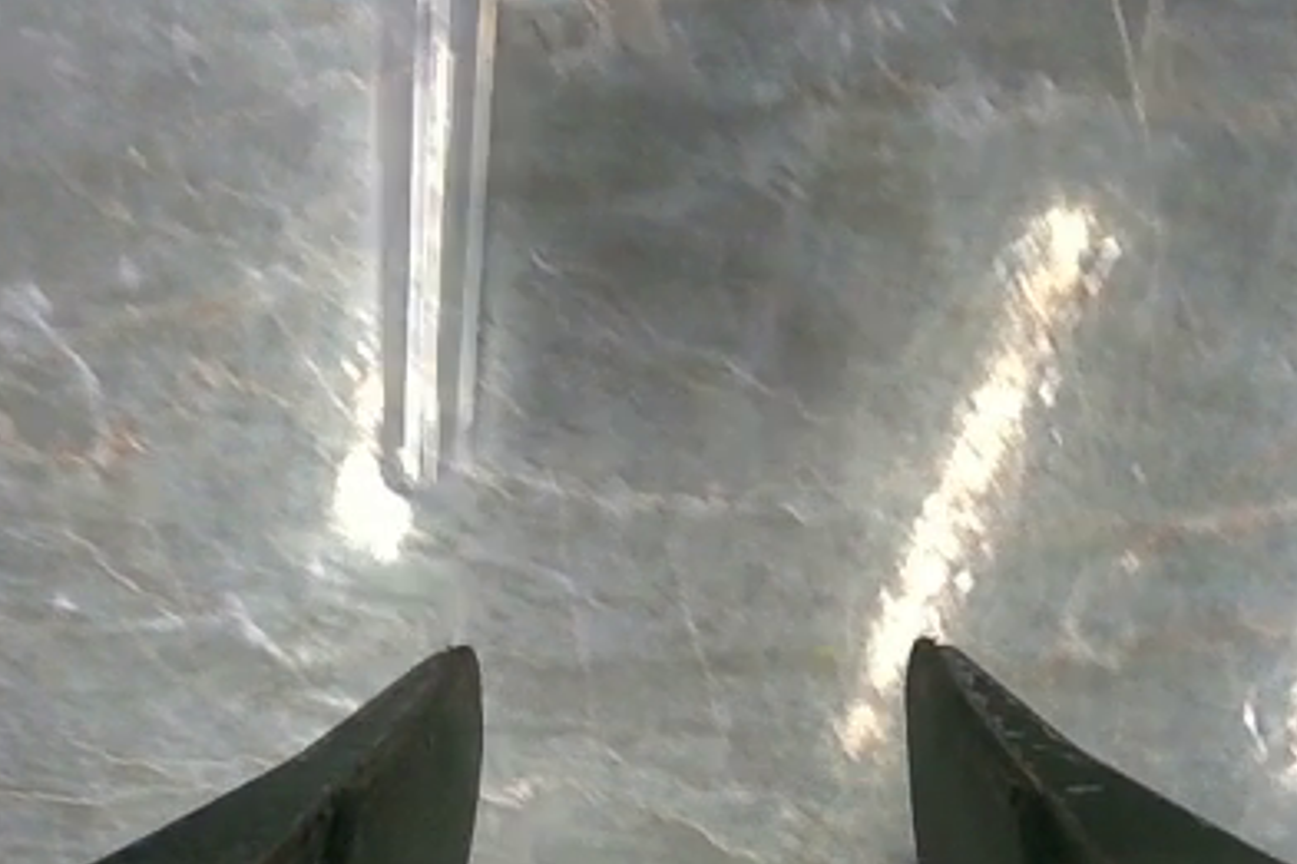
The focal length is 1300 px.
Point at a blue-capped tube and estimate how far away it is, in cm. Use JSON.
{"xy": [435, 150], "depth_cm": 16.3}
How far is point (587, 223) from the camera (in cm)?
16.7
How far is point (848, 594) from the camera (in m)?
0.192
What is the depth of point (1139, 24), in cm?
15.8
